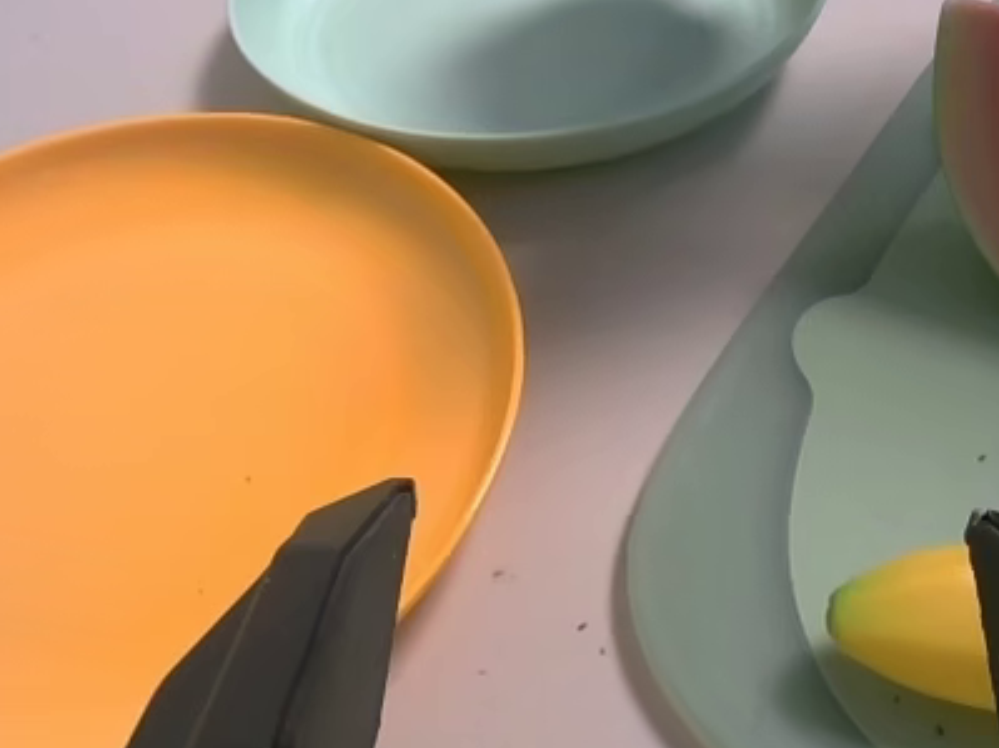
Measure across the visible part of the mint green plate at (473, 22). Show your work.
Physical size ≈ 19.0 cm
Opposite edges: (229, 22), (814, 22)
Size in pixels = 814 - 229 = 585 px
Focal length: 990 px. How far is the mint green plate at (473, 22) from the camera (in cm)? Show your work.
Distance = focal length × physical size / size in pixels = 990 × 19.0 / 585 = 32.2 cm
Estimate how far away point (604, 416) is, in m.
0.246
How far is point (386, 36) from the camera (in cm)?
34.3
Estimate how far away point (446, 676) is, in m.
0.209
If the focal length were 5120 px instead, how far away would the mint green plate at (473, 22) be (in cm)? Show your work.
Distance = focal length × physical size / size in pixels = 5120 × 19.0 / 585 = 166.3 cm
